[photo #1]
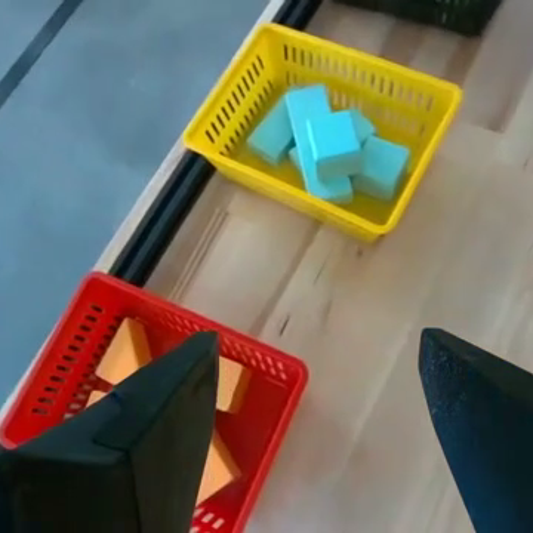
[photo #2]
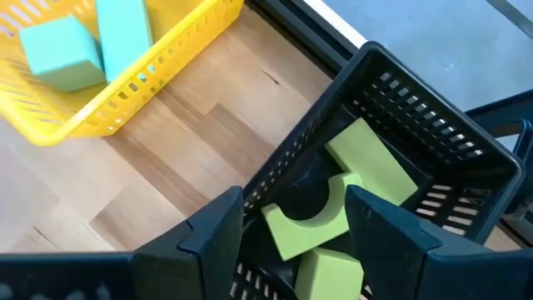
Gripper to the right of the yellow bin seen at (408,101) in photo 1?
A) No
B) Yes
A)
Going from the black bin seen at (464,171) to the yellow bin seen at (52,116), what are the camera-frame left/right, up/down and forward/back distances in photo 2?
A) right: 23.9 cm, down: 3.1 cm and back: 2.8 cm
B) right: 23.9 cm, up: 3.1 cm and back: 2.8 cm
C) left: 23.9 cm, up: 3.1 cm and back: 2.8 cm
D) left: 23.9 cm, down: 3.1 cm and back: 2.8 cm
C)
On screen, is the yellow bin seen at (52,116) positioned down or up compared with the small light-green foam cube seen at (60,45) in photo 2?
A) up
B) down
B)
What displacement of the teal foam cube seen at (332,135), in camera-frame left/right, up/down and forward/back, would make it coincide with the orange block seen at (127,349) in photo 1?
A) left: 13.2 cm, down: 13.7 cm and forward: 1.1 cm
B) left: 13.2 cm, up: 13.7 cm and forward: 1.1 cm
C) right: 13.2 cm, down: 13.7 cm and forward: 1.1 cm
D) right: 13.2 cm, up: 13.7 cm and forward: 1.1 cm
A)
